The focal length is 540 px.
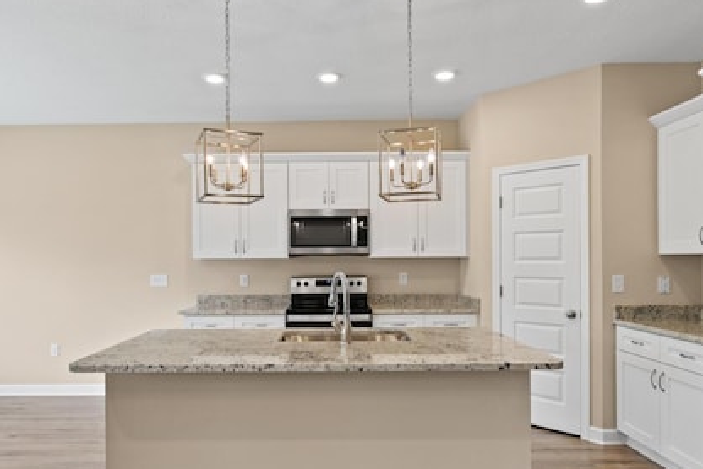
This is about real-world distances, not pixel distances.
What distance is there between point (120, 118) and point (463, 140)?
11.0 ft

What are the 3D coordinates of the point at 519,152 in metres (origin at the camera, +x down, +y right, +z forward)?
(-0.66, 1.36, 4.47)

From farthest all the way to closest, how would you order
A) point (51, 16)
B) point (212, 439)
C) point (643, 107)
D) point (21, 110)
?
point (21, 110) → point (643, 107) → point (51, 16) → point (212, 439)

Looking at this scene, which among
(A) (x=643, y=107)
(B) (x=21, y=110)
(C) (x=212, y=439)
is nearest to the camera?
(C) (x=212, y=439)

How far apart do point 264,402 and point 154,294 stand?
316 cm

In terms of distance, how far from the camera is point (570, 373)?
13.6ft

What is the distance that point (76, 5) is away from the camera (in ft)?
9.58

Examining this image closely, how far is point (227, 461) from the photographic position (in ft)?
8.34

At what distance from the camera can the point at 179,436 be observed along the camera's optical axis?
2.53 meters

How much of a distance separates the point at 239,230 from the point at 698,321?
3722 millimetres

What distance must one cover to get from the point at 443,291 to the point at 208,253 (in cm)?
231

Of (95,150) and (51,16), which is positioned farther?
(95,150)

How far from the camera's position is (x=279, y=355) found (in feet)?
7.93

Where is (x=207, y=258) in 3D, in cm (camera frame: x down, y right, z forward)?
(24, -140, 511)

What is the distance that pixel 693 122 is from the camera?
3.63m

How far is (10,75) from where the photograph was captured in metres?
3.93

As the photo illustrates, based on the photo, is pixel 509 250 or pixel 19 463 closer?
pixel 19 463

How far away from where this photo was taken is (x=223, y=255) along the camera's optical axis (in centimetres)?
496

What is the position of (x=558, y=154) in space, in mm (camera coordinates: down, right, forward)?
(-612, 1589, 4265)

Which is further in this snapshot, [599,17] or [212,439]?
[599,17]

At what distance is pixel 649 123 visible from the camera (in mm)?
4037

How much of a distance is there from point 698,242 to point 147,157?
4.72 m

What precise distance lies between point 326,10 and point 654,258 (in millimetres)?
2892
